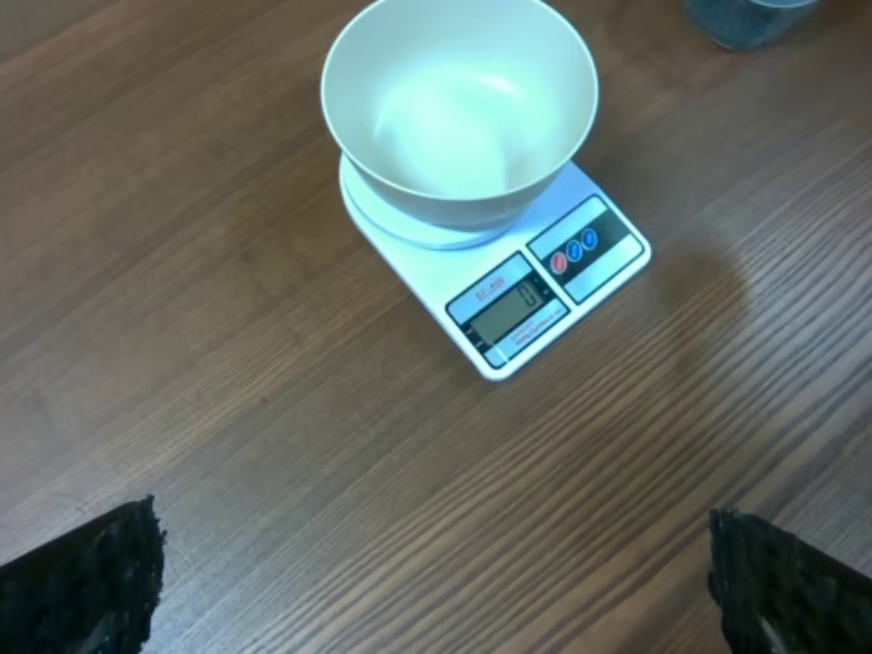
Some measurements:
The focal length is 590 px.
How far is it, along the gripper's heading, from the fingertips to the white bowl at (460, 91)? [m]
Something like 0.384m.

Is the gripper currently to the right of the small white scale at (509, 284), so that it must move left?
nope

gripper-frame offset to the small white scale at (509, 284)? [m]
Go 0.041m to the right, 0.075m down and 0.298m forward.

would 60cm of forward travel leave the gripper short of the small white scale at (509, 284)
nope

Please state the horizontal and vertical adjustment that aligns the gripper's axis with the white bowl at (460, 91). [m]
The in-plane displacement from the gripper axis to the white bowl at (460, 91) amounts to 0.009m to the right and 0.039m up.

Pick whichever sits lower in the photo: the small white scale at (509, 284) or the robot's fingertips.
The robot's fingertips are lower in the photo.

